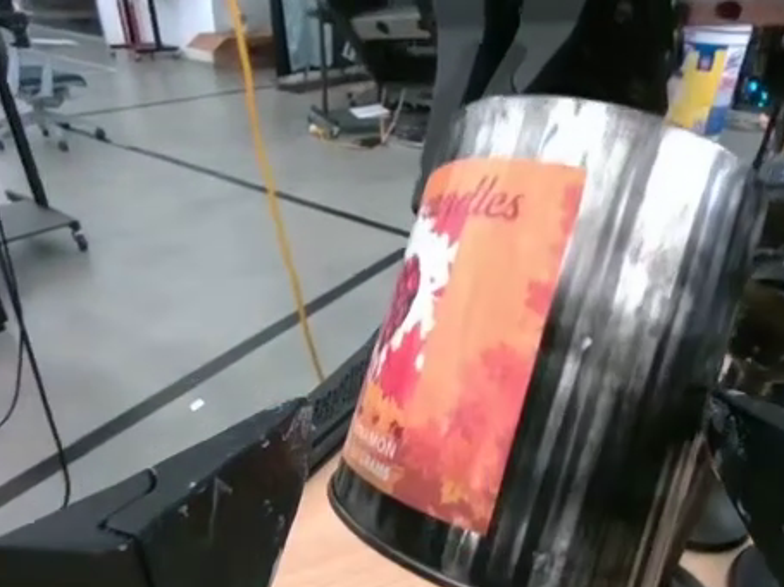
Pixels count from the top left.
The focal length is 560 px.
Shift needed to aim at the orange paper label, excluding any forward motion? Answer in millimeters. Positive means left and up.
[+10, +15]
